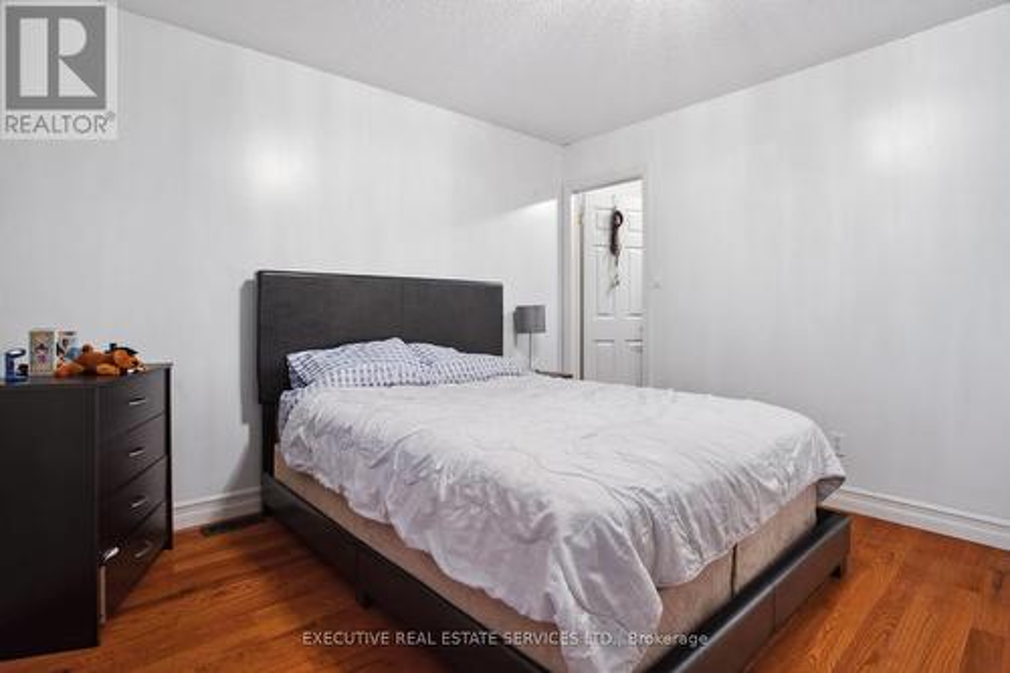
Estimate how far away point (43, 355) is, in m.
1.91
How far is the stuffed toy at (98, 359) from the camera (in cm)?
191.6
